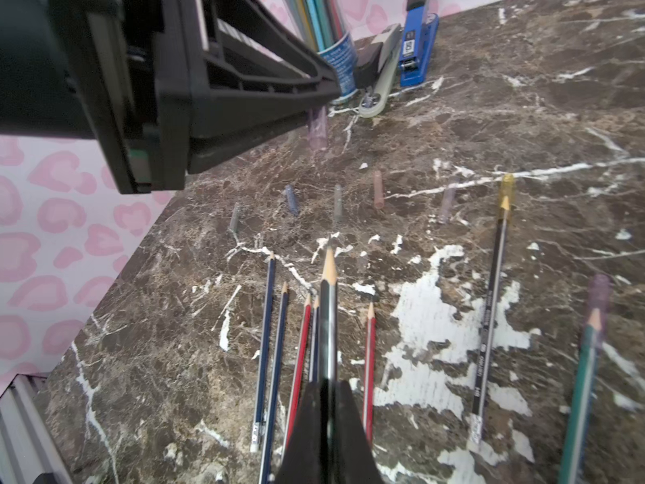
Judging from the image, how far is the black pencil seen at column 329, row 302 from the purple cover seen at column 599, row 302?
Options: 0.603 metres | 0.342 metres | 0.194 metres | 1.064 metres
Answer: 0.194 metres
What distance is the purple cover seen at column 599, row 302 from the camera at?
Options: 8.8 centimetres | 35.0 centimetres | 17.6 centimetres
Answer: 17.6 centimetres
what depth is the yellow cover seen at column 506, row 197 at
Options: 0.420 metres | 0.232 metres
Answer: 0.232 metres
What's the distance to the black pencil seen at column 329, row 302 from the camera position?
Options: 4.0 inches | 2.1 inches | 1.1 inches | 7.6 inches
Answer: 4.0 inches
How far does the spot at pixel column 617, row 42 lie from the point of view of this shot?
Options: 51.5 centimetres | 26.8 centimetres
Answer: 26.8 centimetres
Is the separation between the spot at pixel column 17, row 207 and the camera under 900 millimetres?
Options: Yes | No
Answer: Yes
